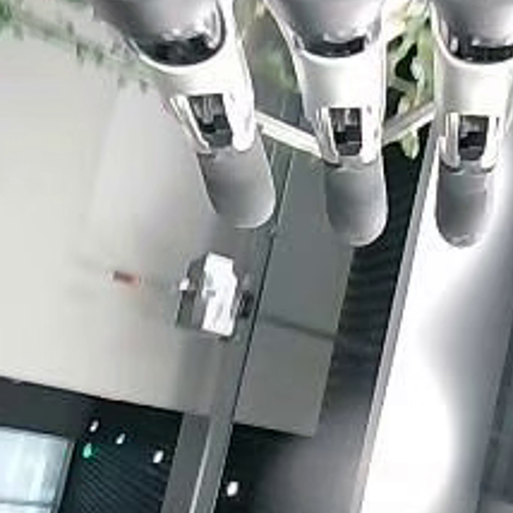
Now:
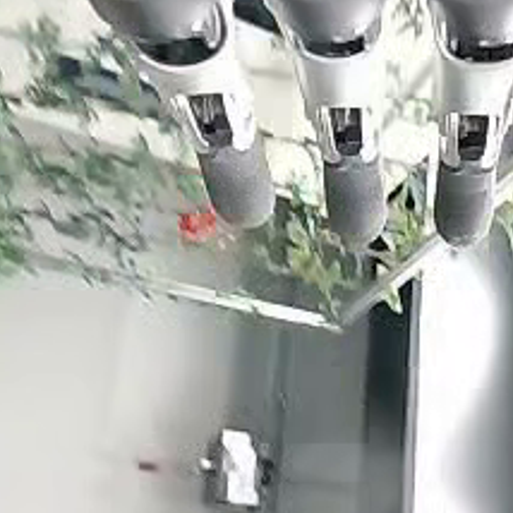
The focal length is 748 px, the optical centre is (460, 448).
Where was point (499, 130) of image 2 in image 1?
on the gripper
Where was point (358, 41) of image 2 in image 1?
on the gripper
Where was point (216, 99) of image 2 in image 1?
on the gripper
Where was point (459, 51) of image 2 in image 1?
on the gripper
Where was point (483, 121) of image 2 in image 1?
on the gripper
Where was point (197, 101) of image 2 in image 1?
on the gripper
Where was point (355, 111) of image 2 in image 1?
on the gripper
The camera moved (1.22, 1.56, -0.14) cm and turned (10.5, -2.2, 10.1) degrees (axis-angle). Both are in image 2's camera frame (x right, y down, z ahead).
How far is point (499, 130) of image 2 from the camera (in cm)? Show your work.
Match in image 1: it moves with the camera, so can't triangulate
Estimated depth: about 15.4 cm
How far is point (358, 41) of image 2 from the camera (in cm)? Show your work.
Match in image 1: it moves with the camera, so can't triangulate
Estimated depth: about 13.6 cm
